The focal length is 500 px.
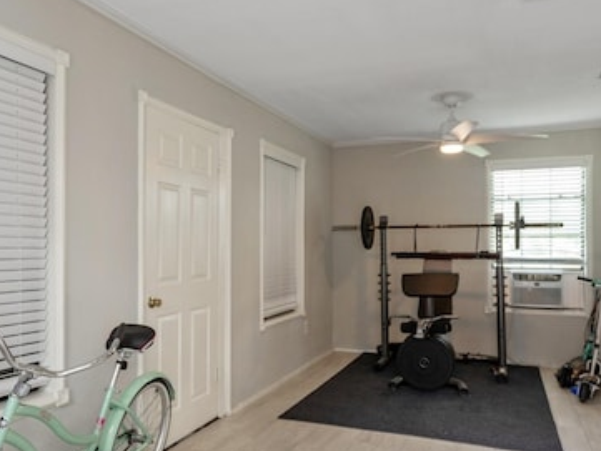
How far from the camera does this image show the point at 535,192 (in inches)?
212

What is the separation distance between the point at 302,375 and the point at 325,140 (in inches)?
106

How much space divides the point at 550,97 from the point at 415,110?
114 cm

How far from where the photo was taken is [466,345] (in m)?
5.59

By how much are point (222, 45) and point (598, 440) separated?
11.7 feet

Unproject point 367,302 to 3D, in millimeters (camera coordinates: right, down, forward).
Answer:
(818, 935, 6048)

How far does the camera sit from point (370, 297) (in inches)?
238

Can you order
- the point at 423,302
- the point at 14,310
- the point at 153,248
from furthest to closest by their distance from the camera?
the point at 423,302
the point at 153,248
the point at 14,310

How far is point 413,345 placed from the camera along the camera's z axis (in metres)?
4.36

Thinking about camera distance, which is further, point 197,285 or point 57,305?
point 197,285

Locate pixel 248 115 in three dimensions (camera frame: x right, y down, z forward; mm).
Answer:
(-429, -922, 4216)

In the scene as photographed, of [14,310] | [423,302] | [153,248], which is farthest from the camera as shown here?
[423,302]

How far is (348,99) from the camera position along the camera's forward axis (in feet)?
14.1

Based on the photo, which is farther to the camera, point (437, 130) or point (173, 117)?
point (437, 130)

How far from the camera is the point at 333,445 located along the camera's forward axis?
3258mm

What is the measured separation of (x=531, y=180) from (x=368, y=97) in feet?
7.71

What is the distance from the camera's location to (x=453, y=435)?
3.41 meters

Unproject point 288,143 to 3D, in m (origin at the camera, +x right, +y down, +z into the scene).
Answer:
(-0.11, -0.81, 5.00)

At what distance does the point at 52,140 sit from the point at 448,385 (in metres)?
3.81

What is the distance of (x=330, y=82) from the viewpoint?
152 inches

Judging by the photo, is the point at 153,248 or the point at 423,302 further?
the point at 423,302

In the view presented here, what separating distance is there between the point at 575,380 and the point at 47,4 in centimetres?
474

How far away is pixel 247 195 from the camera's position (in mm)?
4166
